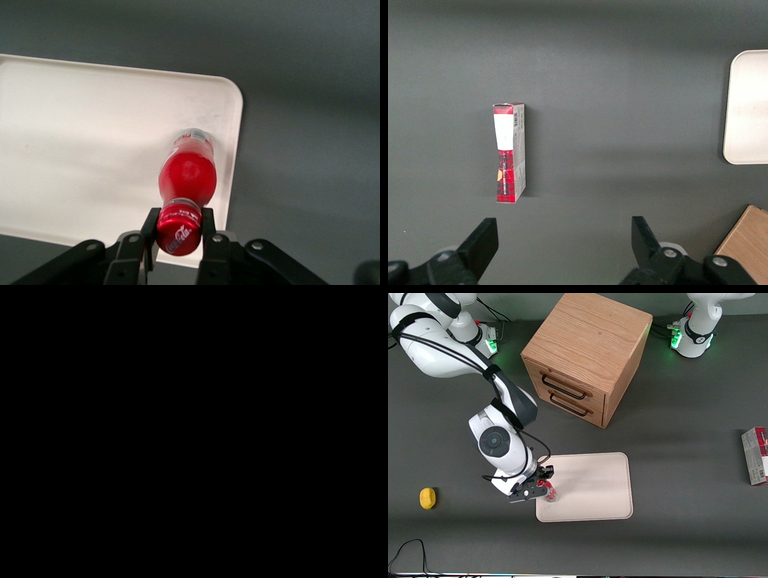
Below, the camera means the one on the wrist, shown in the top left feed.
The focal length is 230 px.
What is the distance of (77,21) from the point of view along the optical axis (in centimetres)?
31.2

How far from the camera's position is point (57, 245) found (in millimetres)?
337

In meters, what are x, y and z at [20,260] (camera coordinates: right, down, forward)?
(-0.261, 0.178, 0.345)

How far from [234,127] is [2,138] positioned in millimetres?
335

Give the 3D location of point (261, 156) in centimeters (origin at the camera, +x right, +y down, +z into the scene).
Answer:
(9.3, 1.8, 31.0)

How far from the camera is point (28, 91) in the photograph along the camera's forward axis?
32.3cm

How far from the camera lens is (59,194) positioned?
0.331m

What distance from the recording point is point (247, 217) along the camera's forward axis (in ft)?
1.041

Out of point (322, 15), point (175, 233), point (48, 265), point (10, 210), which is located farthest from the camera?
point (10, 210)

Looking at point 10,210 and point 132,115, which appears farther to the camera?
point 10,210

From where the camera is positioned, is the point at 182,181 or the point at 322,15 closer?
the point at 182,181

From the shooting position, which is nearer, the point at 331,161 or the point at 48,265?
the point at 48,265

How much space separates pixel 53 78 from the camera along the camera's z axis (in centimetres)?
31.9

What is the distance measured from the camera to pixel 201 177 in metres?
0.174

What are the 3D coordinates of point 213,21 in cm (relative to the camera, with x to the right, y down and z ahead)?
(2.8, -16.1, 30.0)

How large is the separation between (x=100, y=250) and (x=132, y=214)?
0.763ft

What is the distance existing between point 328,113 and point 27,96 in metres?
0.417

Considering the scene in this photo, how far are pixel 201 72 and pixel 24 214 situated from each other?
0.331 metres

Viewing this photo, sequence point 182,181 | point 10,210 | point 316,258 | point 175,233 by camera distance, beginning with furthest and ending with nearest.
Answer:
point 10,210, point 316,258, point 182,181, point 175,233

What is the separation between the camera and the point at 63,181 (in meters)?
0.329

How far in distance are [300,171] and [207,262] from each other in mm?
264

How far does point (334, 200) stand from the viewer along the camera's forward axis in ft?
1.011

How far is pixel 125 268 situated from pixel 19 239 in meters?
0.367
